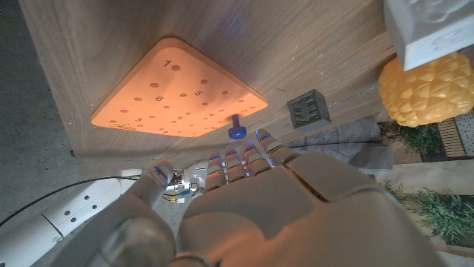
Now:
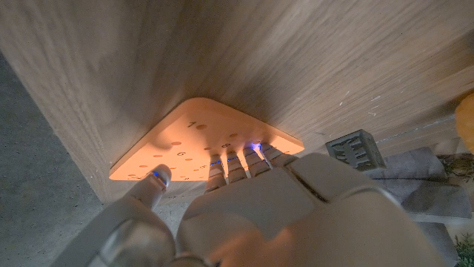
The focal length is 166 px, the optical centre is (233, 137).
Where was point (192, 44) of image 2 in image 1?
out of view
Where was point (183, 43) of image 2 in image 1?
out of view
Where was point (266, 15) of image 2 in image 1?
out of view
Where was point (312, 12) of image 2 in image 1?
out of view
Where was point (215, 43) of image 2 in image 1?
out of view
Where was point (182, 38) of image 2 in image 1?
out of view
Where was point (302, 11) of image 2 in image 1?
out of view
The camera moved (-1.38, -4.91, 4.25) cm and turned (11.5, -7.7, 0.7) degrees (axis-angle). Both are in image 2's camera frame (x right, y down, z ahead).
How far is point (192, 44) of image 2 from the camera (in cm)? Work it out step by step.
Same point in image 1: out of view, so can't triangulate
Depth by eye: about 6.2 cm
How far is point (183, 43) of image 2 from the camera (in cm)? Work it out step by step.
Same point in image 1: out of view, so can't triangulate
Depth by eye: about 6.1 cm
